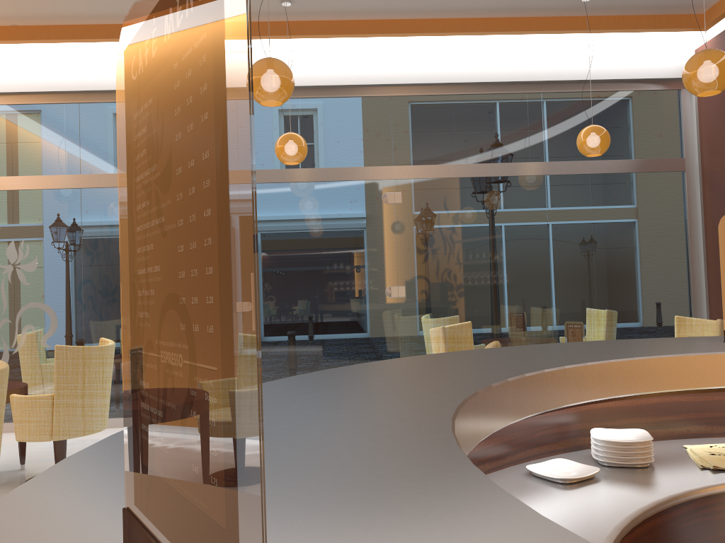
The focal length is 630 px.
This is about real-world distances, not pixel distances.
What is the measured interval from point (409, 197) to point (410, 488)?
6158 mm

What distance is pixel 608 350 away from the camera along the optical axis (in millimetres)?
1895

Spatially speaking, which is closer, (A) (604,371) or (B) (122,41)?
(B) (122,41)

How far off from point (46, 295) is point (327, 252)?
2.94 meters

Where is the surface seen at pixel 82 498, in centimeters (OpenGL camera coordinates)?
(-29, -23, -64)

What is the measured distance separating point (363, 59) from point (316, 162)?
1196 mm

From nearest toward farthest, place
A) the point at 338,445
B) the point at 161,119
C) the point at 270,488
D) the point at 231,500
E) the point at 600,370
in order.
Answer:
the point at 231,500
the point at 161,119
the point at 270,488
the point at 338,445
the point at 600,370

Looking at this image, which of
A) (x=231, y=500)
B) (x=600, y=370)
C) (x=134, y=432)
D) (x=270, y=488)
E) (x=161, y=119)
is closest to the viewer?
(x=231, y=500)

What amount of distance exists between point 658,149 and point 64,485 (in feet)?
23.8

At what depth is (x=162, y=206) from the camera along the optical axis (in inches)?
15.6

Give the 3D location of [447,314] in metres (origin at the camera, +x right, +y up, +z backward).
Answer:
(0.91, -0.46, -6.66)

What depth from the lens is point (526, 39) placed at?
6525mm

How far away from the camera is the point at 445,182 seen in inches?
264

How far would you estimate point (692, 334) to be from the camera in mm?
5116

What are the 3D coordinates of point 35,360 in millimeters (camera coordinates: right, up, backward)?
(-3365, -922, -6467)

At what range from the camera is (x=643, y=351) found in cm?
182

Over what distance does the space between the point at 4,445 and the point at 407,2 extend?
5.59m

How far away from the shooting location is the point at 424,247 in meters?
6.68

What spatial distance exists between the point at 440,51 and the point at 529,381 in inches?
230

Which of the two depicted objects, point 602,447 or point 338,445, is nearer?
point 338,445

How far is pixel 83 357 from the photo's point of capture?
443cm

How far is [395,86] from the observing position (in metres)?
6.72

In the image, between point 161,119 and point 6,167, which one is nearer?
point 161,119
